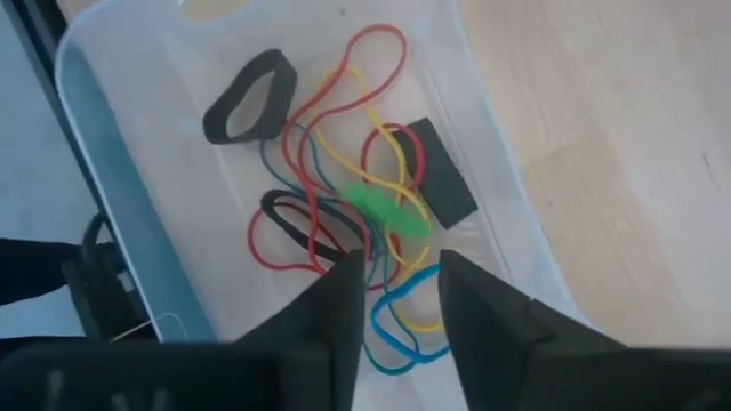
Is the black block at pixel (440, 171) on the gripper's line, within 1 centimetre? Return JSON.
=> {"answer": false}
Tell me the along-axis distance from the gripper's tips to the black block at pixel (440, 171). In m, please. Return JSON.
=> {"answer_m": 0.085}
